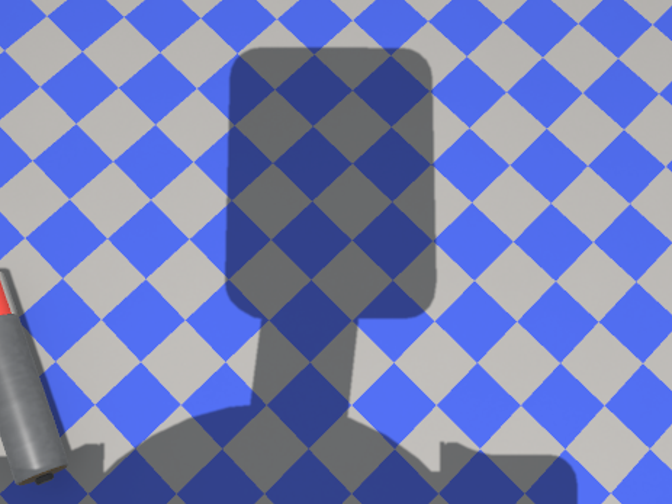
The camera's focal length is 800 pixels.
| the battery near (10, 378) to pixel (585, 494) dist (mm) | 121 |
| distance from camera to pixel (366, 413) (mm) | 172 |
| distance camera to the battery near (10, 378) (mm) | 163 |
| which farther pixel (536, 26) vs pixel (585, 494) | pixel (536, 26) |
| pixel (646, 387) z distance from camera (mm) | 173 |
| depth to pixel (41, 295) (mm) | 178 |
